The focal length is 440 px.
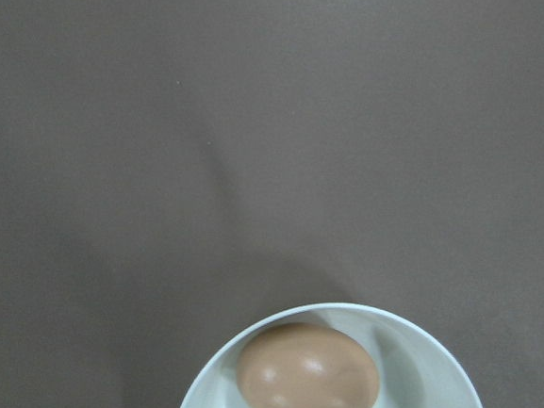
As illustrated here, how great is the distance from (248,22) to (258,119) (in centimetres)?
4.6

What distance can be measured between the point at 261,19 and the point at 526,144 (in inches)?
5.63

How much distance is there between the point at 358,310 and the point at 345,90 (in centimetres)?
10.3

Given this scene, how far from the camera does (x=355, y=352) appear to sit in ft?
0.592

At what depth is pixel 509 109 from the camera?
0.213m

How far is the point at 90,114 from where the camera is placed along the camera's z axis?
206mm

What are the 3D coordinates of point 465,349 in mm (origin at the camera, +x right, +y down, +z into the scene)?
(94, 71, 211)

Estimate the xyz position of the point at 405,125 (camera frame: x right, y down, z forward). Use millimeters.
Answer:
(65, -38, 211)

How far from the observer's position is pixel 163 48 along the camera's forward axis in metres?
0.207

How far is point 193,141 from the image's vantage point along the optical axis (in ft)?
0.680

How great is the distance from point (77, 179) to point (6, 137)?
0.124ft

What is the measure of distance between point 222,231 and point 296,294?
4.6cm

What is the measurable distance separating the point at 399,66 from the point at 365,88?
0.065ft

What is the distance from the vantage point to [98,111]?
206 millimetres

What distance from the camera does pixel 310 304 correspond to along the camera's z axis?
8.23 inches

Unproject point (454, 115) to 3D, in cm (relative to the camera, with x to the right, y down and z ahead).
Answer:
(8.9, -4.3, 21.2)

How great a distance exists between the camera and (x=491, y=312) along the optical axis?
0.695ft

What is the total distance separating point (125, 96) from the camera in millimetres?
206
